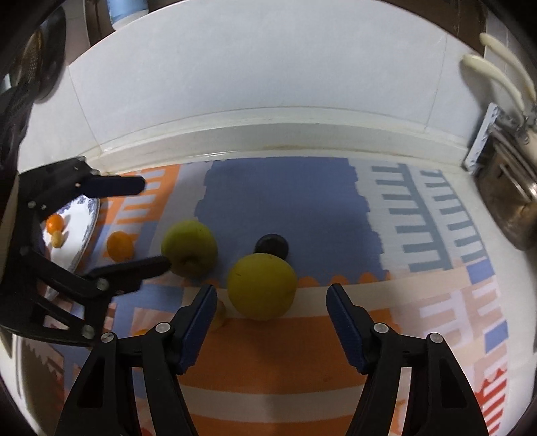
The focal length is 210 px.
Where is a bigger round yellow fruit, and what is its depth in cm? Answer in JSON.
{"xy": [262, 286], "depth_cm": 12.5}
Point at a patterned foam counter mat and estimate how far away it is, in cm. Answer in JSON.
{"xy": [302, 335], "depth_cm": 14.2}
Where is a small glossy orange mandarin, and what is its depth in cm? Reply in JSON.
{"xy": [119, 246], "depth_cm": 17.1}
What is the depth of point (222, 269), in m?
0.179
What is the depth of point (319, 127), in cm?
25.6
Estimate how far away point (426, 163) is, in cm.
26.4
